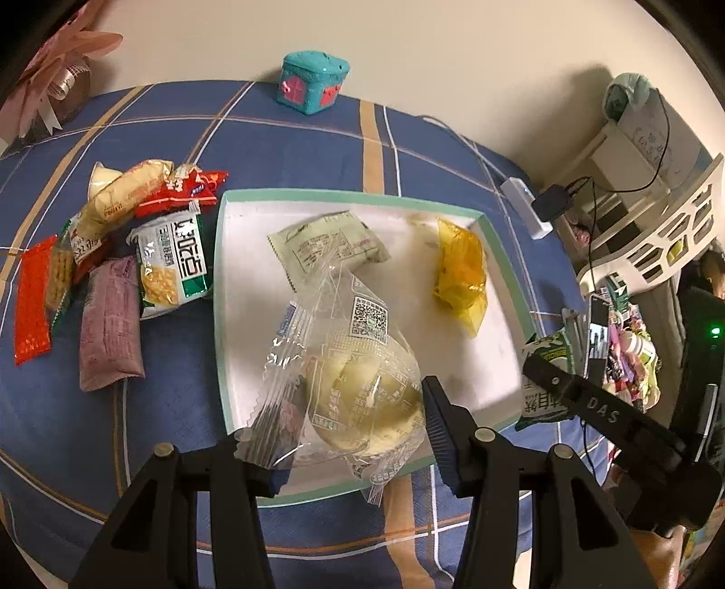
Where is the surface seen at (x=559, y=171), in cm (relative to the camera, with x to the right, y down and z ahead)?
(50.3, -35.5, 50.8)

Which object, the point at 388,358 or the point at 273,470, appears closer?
the point at 273,470

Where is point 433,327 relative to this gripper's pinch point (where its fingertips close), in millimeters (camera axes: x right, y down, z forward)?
(66, -20, 118)

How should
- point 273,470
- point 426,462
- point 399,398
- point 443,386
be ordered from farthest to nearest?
1. point 443,386
2. point 426,462
3. point 399,398
4. point 273,470

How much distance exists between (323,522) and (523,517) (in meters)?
0.24

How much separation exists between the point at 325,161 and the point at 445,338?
9.30 inches

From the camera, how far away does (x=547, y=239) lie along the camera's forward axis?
0.43 metres

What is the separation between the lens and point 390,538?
16.2 centimetres

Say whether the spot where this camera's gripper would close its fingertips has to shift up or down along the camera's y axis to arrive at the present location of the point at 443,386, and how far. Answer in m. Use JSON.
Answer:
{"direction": "down", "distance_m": 0.031}

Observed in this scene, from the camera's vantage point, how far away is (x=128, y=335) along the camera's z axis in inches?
5.21

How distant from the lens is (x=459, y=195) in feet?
1.17

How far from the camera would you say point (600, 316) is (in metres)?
0.29

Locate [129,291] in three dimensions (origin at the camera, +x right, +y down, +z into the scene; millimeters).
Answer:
(-164, -14, 146)

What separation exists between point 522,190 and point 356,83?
35.0 cm

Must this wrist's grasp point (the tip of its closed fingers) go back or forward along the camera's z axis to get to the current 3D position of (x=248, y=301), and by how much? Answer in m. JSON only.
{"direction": "forward", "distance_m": 0.069}

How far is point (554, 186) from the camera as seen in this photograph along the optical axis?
33.9 cm

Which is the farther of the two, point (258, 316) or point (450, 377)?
point (450, 377)

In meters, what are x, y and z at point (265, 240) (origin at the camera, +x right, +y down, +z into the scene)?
(-0.082, -0.061, 0.223)

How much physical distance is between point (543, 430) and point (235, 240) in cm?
37.8

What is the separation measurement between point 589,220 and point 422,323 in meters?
0.82

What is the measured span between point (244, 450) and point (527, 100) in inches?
26.20

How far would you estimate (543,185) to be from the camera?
0.56 metres

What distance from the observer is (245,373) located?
0.588 feet

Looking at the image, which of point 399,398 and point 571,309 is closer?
point 399,398

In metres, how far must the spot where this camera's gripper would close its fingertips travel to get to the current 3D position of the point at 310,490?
0.09

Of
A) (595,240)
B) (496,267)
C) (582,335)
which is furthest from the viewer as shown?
(595,240)

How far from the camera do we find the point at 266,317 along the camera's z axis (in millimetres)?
200
